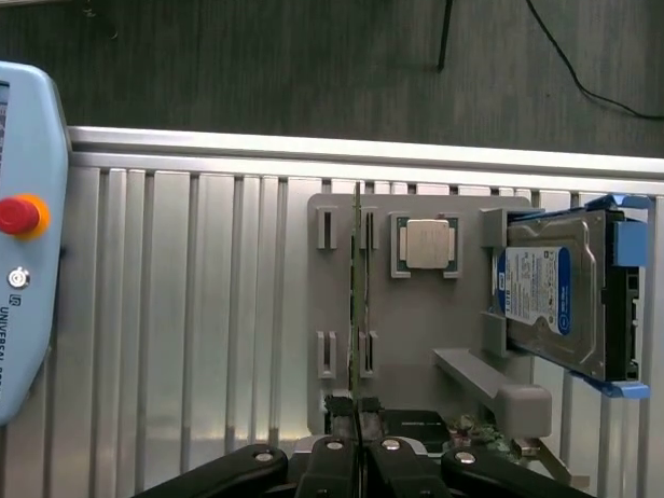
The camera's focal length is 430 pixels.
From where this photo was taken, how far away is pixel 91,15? 108.8 cm.
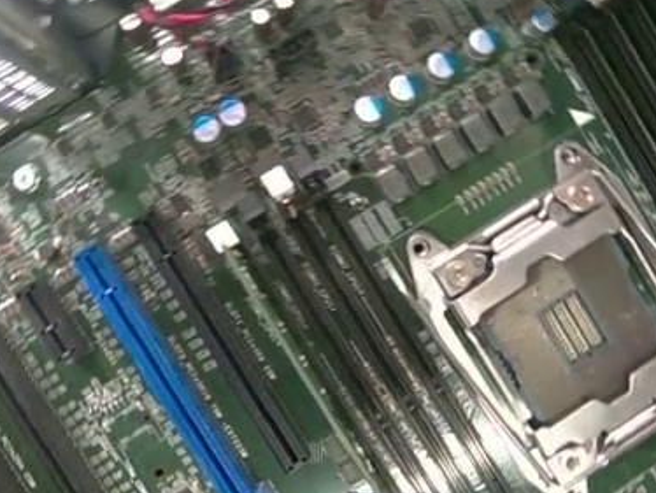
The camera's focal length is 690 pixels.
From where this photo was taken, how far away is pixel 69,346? 20.7 cm.
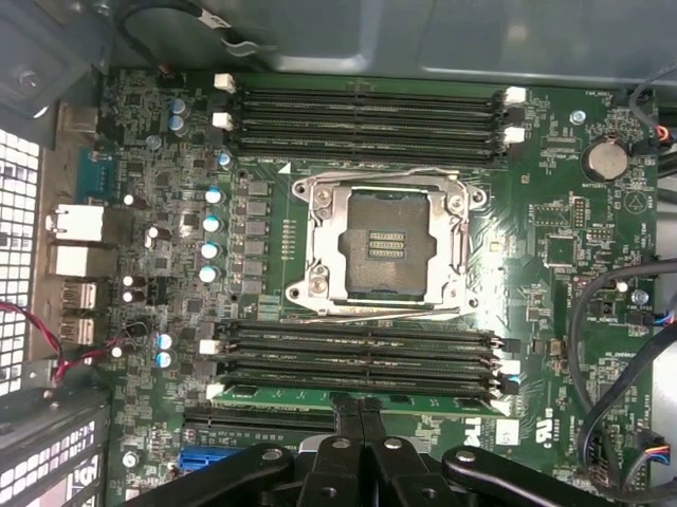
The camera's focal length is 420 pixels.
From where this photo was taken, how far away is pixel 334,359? 21.9 cm.
